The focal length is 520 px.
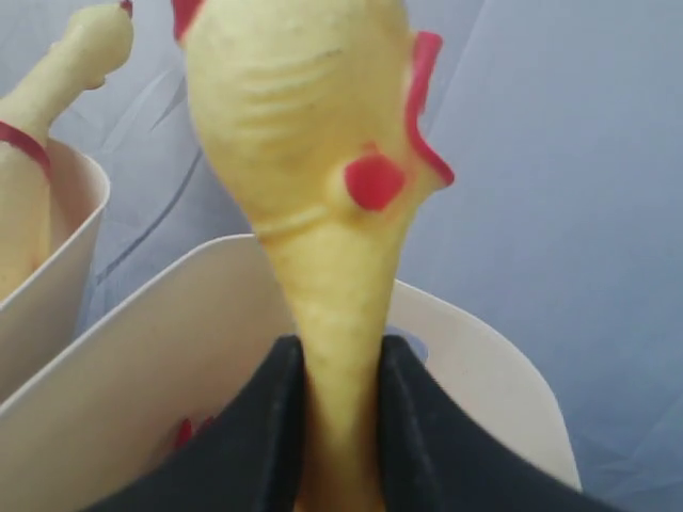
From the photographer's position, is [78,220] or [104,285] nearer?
[78,220]

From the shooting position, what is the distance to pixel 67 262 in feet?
0.713

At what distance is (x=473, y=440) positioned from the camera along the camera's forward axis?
0.075 m

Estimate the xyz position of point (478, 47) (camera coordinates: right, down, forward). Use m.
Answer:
(0.090, -0.121, 0.342)

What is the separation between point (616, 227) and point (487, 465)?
343mm

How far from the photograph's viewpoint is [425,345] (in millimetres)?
280

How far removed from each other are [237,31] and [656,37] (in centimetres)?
31.5

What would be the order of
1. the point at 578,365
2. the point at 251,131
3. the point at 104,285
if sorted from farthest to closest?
the point at 104,285 > the point at 578,365 > the point at 251,131

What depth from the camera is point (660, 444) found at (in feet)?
1.385

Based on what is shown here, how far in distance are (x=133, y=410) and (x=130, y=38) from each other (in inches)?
9.30

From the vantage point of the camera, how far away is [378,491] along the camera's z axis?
0.108 metres

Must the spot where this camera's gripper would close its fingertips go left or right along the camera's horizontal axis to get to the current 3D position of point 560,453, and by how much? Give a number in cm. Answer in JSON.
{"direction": "right", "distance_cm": 8.6}

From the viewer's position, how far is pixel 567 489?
62 millimetres

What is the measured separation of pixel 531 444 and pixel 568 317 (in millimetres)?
205

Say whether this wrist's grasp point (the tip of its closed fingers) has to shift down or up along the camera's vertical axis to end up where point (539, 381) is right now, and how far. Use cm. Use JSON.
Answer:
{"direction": "down", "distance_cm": 3.5}

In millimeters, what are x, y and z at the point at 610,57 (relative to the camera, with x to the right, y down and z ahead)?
(165, -107, 322)

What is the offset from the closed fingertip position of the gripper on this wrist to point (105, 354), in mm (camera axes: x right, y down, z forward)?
(-84, 12, 70)

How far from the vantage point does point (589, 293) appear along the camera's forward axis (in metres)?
0.388

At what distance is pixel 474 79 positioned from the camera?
35.1 centimetres

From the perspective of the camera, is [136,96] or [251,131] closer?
[251,131]

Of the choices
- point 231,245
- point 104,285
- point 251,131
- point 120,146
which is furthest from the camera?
point 104,285

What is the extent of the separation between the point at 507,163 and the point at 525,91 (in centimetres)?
5.0

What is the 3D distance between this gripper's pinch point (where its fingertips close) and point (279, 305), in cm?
18.3

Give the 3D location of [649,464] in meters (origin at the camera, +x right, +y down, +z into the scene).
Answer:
(0.253, 0.188, 0.433)

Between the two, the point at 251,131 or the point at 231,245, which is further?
the point at 231,245

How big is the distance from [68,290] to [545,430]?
0.697 feet

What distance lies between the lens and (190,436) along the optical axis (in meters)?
0.292
